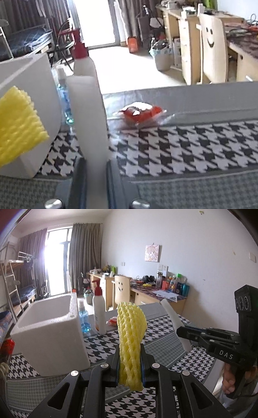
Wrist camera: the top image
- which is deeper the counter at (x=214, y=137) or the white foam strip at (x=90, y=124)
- The counter is further away.
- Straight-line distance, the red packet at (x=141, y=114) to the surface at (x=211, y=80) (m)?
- Just about 1.023 m.
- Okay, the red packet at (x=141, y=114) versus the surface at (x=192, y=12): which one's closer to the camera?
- the red packet at (x=141, y=114)
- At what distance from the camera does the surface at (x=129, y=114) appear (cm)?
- The camera is 40.9 cm from the surface at (x=129, y=114).
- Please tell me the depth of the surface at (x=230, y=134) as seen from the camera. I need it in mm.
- Estimated at 348 mm.
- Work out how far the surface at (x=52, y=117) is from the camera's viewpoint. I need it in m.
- Roughly 0.378 m from the viewpoint.
